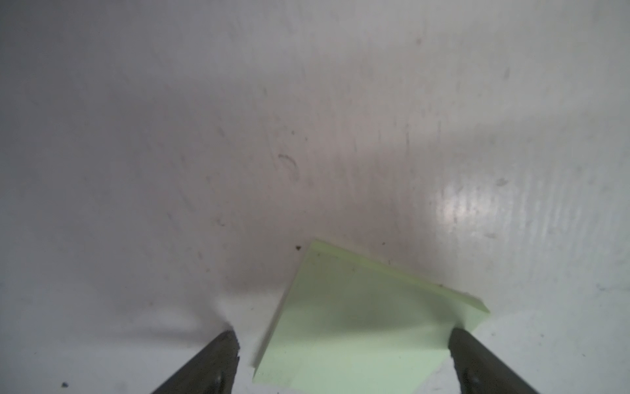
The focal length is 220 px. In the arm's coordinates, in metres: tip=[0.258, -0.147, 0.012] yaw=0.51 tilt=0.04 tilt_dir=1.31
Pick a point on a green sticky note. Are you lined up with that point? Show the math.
Green sticky note: at (366, 322)
Going straight down, the gripper lands at: (329, 331)
Offset right in the image ≈ 0.014 m
Offset up in the image ≈ 0.009 m
Image right, in the arm's axes = (cos(yaw), sin(yaw)) = (cos(0.51), sin(0.51)) = (0.873, 0.488)
Image up, in the arm's axes = (-sin(yaw), cos(yaw)) = (-0.488, 0.873)
Move = offset right * image right + offset up * image up = 0.014 * (0.873, 0.488) + 0.009 * (-0.488, 0.873) = (0.008, 0.015) m
Goal = tip + move = (0.258, -0.147) + (0.008, 0.015) = (0.266, -0.132) m
Distance to move = sqrt(0.008^2 + 0.015^2) = 0.017 m
Lined up (within 0.02 m)? 0.017 < 0.02, so yes
